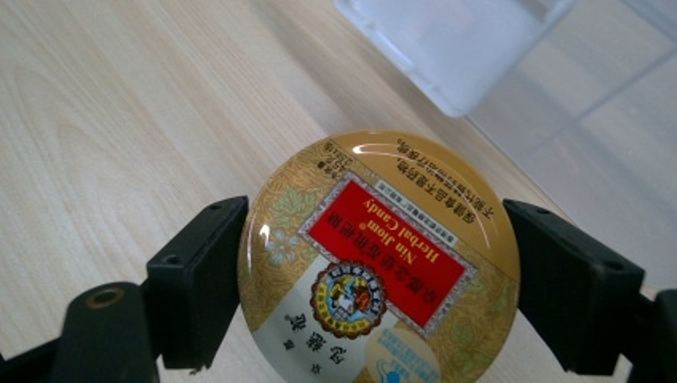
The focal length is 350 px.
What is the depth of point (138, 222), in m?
0.159
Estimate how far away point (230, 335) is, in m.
0.146
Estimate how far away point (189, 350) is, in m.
0.067
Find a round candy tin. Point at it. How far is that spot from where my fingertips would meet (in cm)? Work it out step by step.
Where the fingertips would meet: pixel (365, 211), depth ~ 11.2 cm
Round candy tin: pixel (379, 259), depth ~ 7.9 cm
Forward = object depth - fingertip depth = 7.9 - 11.2 = -3.3 cm
Right of the fingertips ~ 0.1 cm
Down from the fingertips ~ 0.9 cm
Distance = sqrt(forward**2 + right**2 + down**2) = sqrt((-3.3)**2 + 0.1**2 + 0.9**2) = 3.4 cm
